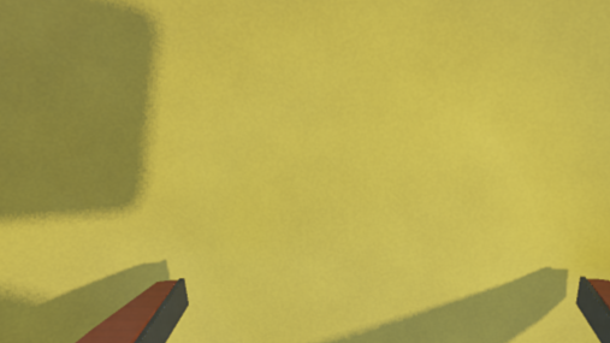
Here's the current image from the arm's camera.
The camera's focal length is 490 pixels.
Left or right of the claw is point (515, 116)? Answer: right
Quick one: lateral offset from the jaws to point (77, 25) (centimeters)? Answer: 5.8cm left
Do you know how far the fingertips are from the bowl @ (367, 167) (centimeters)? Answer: 2.7cm
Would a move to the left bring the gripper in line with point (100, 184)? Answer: yes
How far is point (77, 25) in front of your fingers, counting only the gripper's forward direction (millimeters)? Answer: 6mm
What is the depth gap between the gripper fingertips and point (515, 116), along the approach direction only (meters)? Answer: 0.011m
